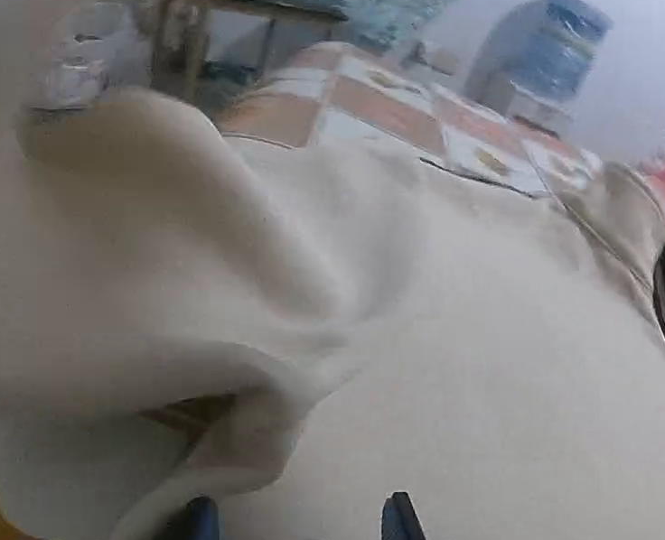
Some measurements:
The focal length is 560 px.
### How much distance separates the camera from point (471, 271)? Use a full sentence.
The distance between the lens and point (471, 271) is 9.9 inches.

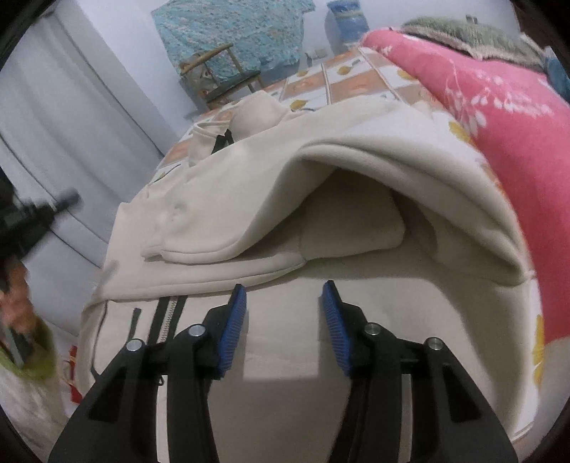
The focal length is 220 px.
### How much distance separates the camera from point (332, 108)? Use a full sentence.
The distance between the lens and point (332, 108) is 7.8 inches.

